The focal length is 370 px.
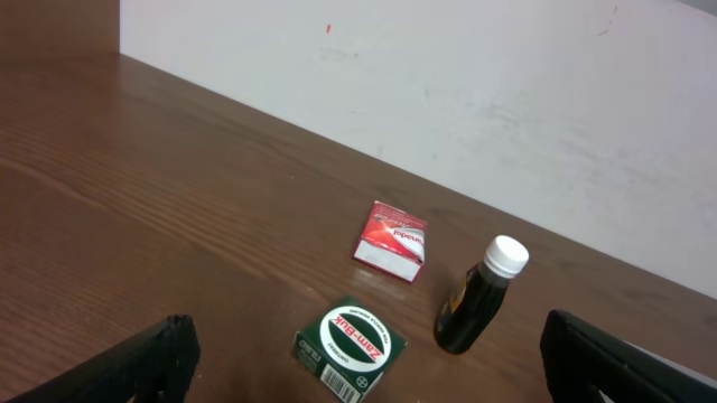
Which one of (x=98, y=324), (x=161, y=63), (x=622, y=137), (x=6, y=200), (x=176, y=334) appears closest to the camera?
(x=176, y=334)

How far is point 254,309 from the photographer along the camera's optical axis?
0.29 meters

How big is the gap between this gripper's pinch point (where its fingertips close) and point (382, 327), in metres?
0.20

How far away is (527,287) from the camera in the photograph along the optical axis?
448mm

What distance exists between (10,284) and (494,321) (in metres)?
0.40

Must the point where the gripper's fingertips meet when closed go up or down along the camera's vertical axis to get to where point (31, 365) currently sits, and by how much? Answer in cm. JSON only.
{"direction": "down", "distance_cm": 6.1}

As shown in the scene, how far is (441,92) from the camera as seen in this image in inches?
21.14

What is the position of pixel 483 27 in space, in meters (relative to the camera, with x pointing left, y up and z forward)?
(-0.163, 0.235, 0.485)

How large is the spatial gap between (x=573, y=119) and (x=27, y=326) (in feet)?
2.03

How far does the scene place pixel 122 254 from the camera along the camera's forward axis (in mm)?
293

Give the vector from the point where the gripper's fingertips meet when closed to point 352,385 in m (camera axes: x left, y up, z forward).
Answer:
(0.006, -0.088, 0.145)

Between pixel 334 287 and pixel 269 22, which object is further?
pixel 269 22

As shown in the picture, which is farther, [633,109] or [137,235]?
[633,109]

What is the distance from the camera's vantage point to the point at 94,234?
29.9 cm

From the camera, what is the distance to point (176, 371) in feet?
0.28

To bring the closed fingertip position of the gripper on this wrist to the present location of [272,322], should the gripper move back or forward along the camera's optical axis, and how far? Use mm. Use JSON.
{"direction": "forward", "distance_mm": 192}

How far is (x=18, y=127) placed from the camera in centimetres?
38.1

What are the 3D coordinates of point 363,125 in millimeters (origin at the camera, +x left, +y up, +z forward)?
(-2, 124, 590)

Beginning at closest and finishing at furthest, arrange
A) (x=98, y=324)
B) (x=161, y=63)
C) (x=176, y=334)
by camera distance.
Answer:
(x=176, y=334)
(x=98, y=324)
(x=161, y=63)

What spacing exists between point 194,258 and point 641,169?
601 mm

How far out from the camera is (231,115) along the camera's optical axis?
569 mm

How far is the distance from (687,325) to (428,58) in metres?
0.52

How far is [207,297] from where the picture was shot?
0.29m

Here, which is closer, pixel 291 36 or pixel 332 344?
pixel 332 344

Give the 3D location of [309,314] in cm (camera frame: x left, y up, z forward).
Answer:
(4.4, -9.4, 30.6)

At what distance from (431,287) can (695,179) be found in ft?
1.46

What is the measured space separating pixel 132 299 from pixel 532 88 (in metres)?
0.53
